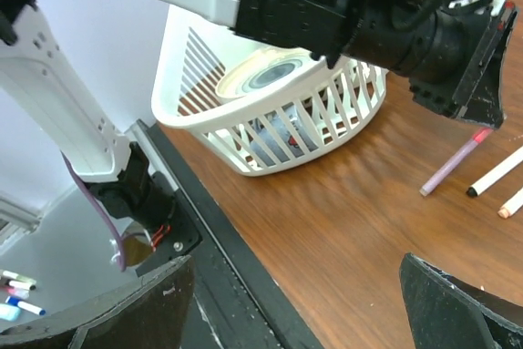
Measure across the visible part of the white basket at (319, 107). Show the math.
True span ≈ 27.9 cm
Opposite edges: (157, 75), (355, 134)
Span in the image = √((355 - 157)² + (134 - 75)²) = 207 px
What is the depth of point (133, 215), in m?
0.516
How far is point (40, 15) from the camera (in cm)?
31.3
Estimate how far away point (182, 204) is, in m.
0.588
